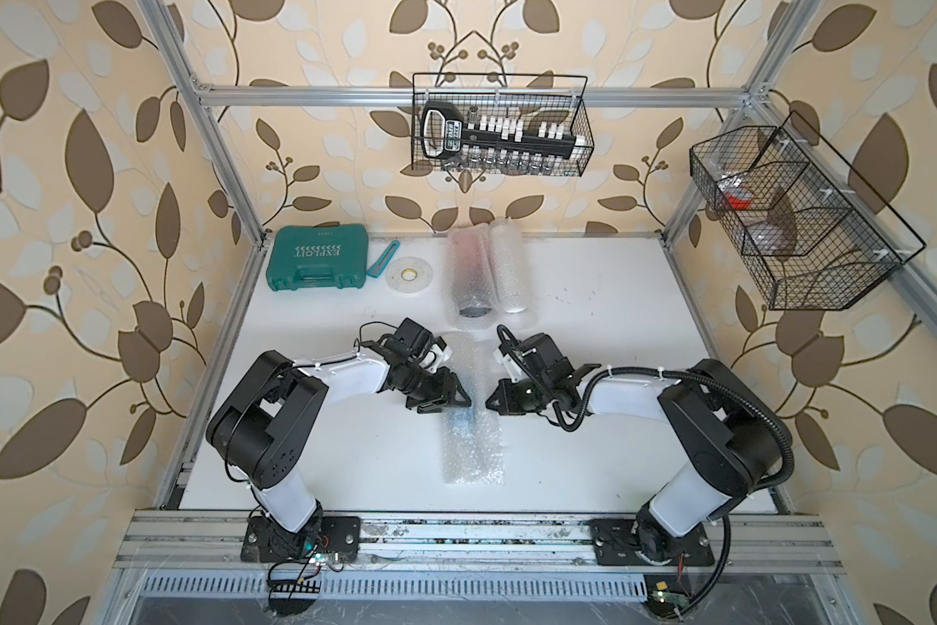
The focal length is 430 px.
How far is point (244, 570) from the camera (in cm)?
72.7
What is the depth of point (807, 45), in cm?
81.1
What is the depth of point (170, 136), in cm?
89.7
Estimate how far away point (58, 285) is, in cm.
62.9
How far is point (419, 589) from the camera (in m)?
0.714
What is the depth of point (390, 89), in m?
0.933
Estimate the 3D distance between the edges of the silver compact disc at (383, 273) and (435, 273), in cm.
13.4
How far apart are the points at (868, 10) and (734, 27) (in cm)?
19.3
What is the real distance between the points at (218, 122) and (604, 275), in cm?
102.0
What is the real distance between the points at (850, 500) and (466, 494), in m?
0.637
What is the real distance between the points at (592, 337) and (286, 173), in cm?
86.9
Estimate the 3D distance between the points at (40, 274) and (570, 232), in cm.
115.6
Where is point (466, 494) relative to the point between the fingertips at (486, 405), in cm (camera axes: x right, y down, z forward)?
-4.9, 13.5, -10.5
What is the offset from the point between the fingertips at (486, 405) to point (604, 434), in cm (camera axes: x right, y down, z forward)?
23.4, 4.7, -4.2
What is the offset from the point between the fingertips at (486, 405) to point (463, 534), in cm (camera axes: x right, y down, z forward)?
-5.9, 18.3, -15.1
